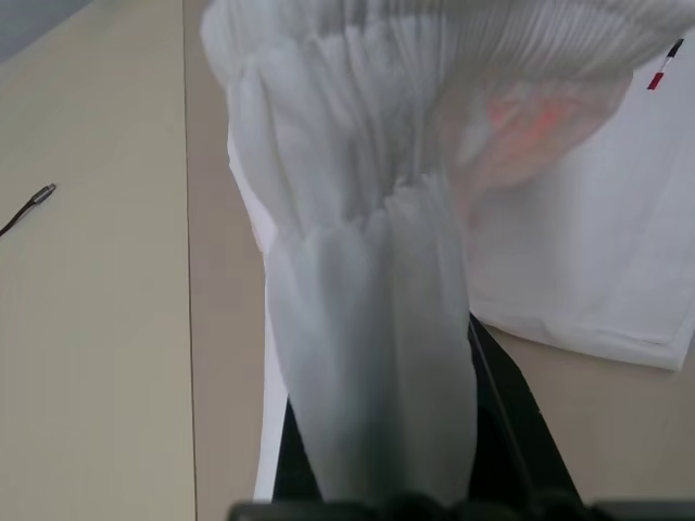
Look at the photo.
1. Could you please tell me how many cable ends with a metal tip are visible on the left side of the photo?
There is one cable end with a metal tip visible on the left.
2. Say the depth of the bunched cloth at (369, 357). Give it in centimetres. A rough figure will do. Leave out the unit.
7
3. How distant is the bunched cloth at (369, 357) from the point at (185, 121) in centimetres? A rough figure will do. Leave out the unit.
38
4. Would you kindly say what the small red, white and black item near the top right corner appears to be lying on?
It appears to be lying on a flat white sheet of material.
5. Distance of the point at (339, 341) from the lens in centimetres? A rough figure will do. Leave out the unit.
7
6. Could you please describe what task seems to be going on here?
The gripper seems to be handling or lifting a piece of gathered white fabric above a table.
